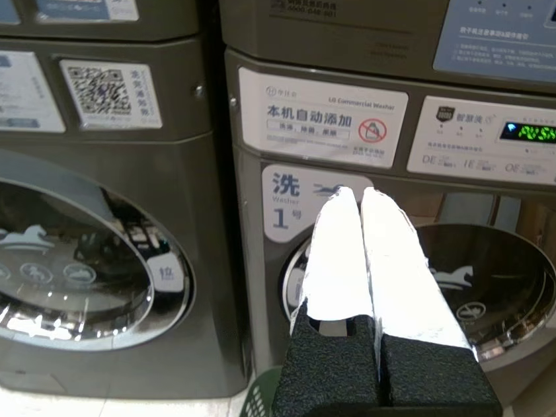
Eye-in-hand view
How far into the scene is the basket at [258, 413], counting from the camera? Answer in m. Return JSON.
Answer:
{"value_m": 0.978}
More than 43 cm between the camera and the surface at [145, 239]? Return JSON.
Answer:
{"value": true}
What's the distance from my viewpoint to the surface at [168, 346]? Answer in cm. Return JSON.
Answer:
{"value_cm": 96.2}
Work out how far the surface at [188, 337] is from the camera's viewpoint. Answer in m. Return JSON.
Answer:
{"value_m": 0.937}
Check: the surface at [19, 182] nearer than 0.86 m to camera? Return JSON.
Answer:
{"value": true}
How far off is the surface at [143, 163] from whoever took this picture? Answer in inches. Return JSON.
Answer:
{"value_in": 24.1}
